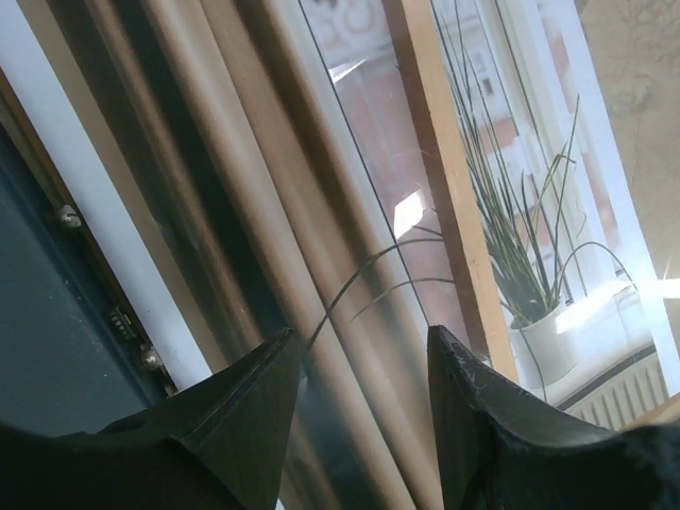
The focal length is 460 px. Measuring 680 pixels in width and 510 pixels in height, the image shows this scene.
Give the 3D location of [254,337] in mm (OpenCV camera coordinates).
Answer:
(-43, 42, 238)

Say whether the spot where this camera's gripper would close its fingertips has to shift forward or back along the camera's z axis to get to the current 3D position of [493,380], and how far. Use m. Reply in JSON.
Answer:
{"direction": "back", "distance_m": 0.054}

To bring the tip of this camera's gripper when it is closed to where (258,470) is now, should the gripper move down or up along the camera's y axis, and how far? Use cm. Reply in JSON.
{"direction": "down", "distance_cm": 1.9}

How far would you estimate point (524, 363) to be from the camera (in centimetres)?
28.1

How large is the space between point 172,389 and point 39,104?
0.14 m

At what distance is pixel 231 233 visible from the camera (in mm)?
232

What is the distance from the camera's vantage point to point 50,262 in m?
0.18

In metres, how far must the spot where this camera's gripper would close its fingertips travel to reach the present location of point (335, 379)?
0.11

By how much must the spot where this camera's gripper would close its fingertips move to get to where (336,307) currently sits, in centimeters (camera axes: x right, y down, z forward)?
(-1.0, 0.2, 10.0)

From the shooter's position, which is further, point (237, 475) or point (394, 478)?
point (394, 478)

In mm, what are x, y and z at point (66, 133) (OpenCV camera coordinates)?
(-119, -53, 212)

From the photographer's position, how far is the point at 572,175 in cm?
28.0

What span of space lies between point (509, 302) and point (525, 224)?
4.9cm

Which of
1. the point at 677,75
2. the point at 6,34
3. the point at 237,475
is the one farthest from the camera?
the point at 677,75

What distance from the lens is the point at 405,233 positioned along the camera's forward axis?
0.26 m

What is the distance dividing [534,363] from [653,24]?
25.0 centimetres

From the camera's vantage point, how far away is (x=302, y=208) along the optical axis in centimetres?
24.0

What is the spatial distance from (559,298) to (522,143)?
0.336 feet

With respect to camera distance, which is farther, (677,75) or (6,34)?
(677,75)

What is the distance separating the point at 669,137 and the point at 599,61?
8.2 cm

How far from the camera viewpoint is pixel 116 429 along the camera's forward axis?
0.08 metres

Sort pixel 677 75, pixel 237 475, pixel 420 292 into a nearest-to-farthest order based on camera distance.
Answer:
pixel 237 475 → pixel 420 292 → pixel 677 75

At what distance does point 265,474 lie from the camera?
0.10 m

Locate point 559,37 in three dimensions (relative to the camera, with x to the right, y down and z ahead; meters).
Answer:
(0.137, -0.136, 0.272)

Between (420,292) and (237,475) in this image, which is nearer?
(237,475)

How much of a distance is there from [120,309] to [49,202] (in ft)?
0.18

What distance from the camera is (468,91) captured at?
0.26 metres
